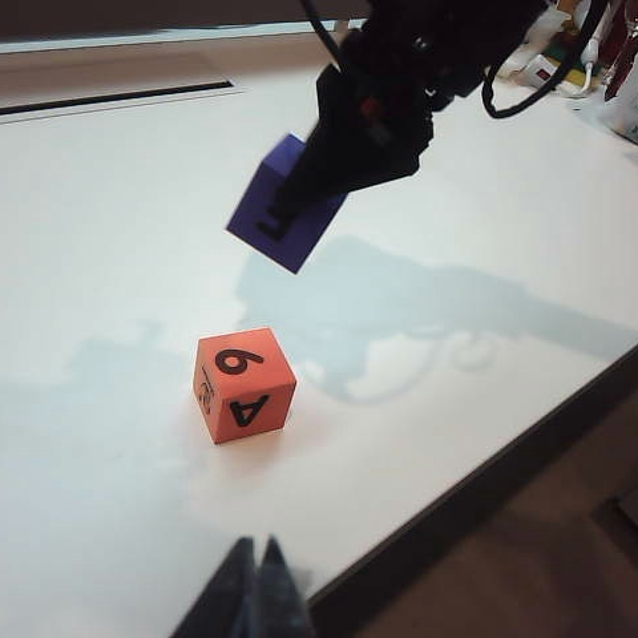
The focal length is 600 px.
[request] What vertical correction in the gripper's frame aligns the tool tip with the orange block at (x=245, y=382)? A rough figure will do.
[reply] 14 cm down.
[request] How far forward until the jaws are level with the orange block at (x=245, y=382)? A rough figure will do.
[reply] 25 cm.
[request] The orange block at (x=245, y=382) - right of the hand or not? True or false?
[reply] false
